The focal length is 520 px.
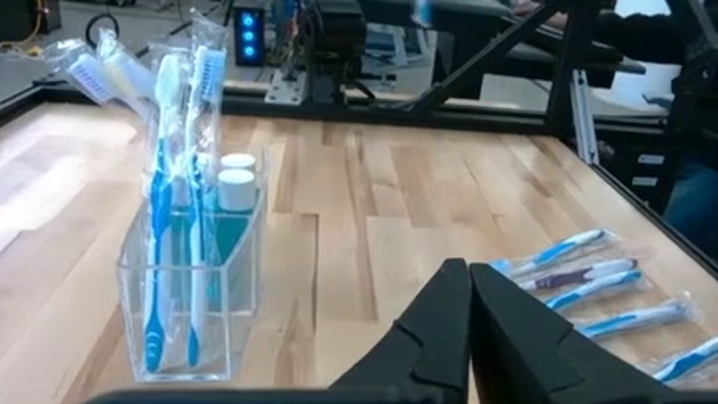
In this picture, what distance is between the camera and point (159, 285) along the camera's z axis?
32.0 centimetres

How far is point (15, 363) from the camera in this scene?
329mm

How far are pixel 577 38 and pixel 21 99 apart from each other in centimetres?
75.0

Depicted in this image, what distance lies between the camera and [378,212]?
520 millimetres

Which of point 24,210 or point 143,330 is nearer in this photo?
point 143,330

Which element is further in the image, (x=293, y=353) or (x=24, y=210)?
(x=24, y=210)

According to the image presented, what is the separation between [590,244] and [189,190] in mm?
370

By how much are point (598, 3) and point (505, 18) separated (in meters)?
0.433

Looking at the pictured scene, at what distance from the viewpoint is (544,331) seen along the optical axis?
7.1 cm

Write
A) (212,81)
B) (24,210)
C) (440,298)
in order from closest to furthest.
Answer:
(440,298)
(212,81)
(24,210)

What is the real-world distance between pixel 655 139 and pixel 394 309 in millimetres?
633

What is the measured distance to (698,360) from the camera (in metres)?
0.342

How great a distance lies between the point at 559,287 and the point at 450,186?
0.660 feet

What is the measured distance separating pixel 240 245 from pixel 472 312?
0.248 metres

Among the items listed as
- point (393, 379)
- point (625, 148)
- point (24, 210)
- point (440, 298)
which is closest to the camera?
point (393, 379)

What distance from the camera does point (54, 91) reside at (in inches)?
28.77

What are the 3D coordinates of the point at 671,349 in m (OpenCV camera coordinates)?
(0.231, 0.109, 0.356)

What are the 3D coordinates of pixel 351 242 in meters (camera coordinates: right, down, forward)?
(-0.005, 0.036, 0.466)

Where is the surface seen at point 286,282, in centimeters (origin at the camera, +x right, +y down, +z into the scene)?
(-5.4, 6.2, 40.9)

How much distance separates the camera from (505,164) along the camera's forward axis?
0.660 m

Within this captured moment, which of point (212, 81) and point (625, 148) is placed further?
point (625, 148)

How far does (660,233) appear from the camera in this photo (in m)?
0.522

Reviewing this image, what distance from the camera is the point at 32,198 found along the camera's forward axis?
498 millimetres
